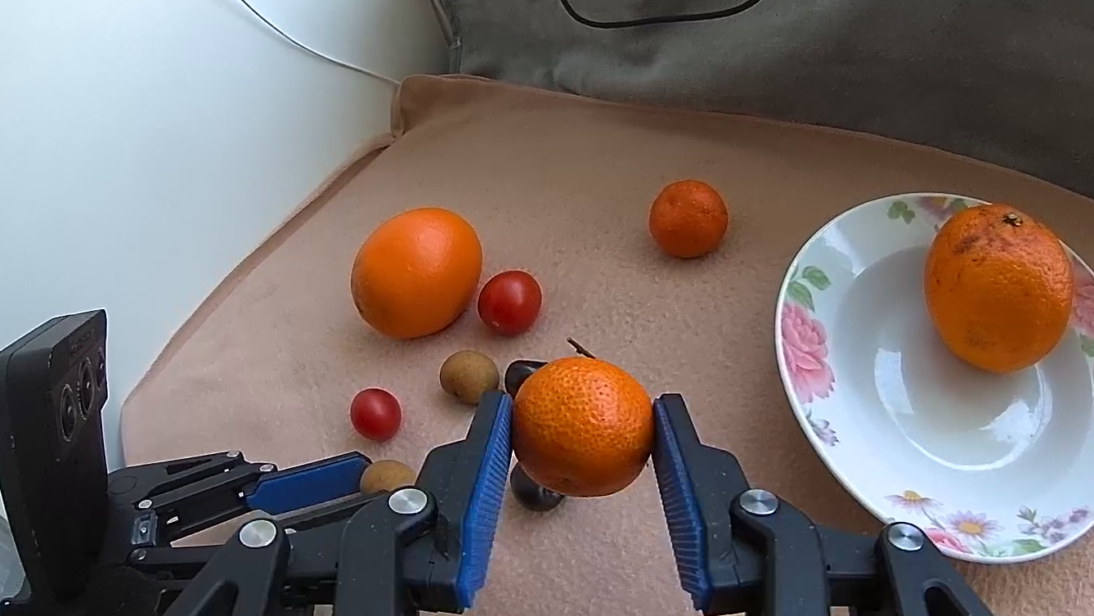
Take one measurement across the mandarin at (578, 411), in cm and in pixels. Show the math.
Real size ≈ 3.4 cm
Edge pixels: (573, 355), (588, 498)
Size in the image = √((588 - 573)² + (498 - 355)²) = 144 px
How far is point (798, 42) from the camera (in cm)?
24.3
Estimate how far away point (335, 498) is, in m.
0.186
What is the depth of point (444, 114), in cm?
44.3
